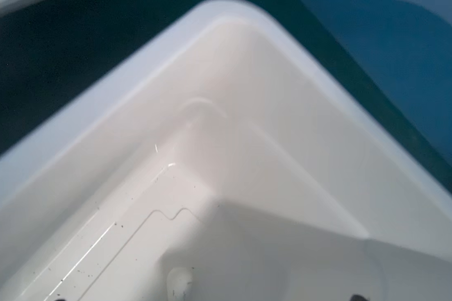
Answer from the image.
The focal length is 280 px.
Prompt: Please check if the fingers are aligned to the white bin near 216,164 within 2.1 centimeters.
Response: No

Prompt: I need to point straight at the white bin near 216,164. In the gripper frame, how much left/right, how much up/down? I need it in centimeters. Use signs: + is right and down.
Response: 1.1, 4.4

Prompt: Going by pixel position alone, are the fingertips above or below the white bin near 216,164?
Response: Below

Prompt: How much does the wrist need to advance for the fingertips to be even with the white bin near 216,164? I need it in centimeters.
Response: 15.5

